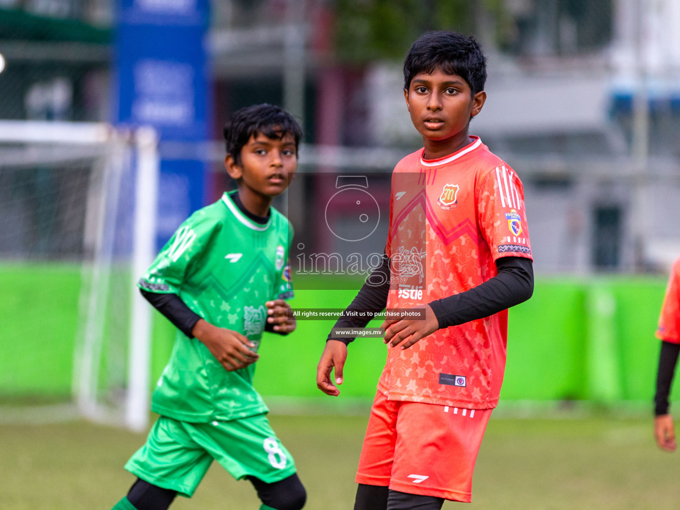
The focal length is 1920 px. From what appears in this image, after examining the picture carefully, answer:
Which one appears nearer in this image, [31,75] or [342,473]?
[342,473]

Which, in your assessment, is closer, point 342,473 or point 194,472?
point 194,472

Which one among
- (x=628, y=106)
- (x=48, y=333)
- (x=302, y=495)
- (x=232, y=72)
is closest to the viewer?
(x=302, y=495)

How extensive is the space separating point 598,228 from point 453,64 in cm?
1840

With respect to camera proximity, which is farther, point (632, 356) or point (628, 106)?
point (628, 106)

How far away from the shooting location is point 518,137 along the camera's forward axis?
34224 mm

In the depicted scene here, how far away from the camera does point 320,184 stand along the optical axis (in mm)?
32410

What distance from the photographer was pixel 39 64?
2575 cm

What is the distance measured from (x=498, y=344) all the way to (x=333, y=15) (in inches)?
1227

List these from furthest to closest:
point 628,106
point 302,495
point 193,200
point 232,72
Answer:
point 232,72 → point 628,106 → point 193,200 → point 302,495

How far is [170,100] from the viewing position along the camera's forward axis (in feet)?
75.2

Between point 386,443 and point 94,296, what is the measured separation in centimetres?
1208

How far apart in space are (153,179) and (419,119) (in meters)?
10.4

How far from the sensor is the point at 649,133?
2749 cm

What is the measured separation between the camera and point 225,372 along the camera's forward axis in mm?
6762

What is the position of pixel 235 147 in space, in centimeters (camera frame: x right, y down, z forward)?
(-38, -39, 696)

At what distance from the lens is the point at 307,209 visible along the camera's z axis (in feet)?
123

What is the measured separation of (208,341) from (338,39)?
26997mm

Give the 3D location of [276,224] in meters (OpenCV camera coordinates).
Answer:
(-0.24, -0.11, 7.17)

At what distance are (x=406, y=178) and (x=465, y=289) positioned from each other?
0.47 meters

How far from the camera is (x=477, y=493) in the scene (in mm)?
11392

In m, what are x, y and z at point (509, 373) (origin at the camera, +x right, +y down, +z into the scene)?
(1.63, 1.13, 18.36)

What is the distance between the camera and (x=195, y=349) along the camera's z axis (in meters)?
6.79
